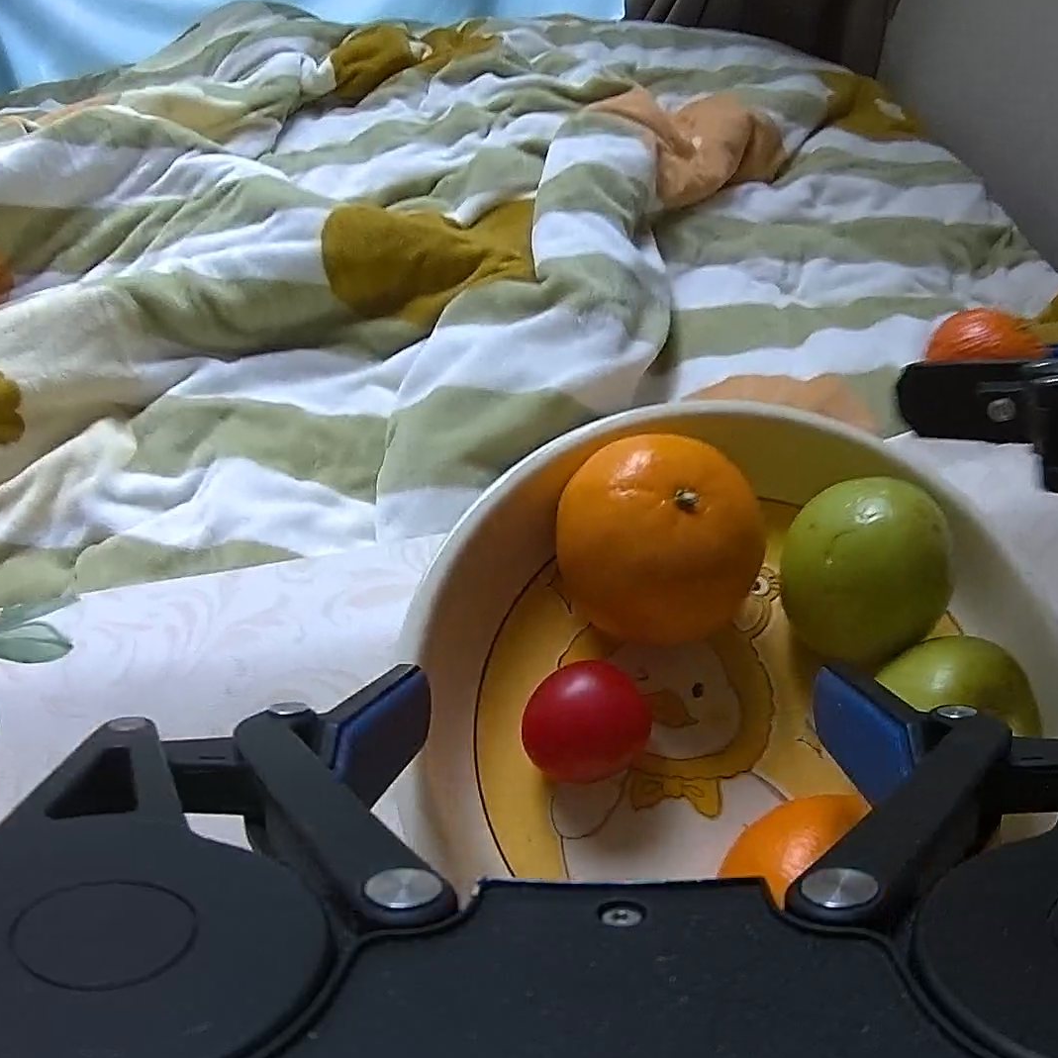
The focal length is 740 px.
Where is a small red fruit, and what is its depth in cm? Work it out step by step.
Pixel: (587, 719)
Edge pixels: (540, 770), (632, 678)
Span in the image = sqrt((632 - 540)**2 + (770 - 678)**2) = 130 px
True span ~ 3.3 cm
Distance from the camera = focal length * true span / span in the image = 740 * 3.3 / 130 = 18.8 cm
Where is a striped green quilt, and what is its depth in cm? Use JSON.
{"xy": [324, 233], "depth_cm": 50.6}
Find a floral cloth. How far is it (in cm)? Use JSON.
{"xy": [175, 610], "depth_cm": 21.0}
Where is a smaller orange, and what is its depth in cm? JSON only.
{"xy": [788, 836], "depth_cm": 15.0}
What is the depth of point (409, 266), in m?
0.521
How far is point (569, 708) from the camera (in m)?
0.175
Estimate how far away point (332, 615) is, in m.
0.214
